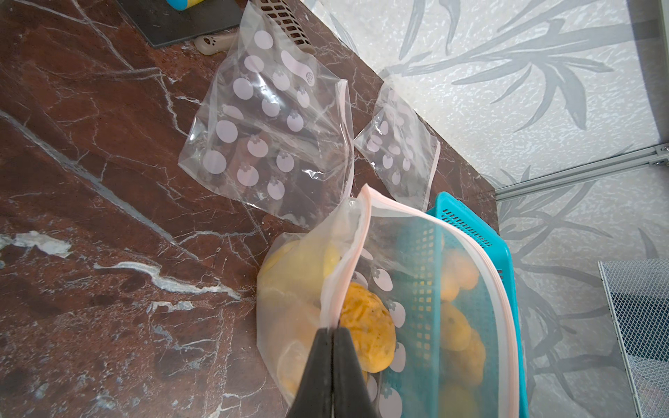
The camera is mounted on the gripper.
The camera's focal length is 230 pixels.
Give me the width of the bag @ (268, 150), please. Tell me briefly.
22.0 cm wide.
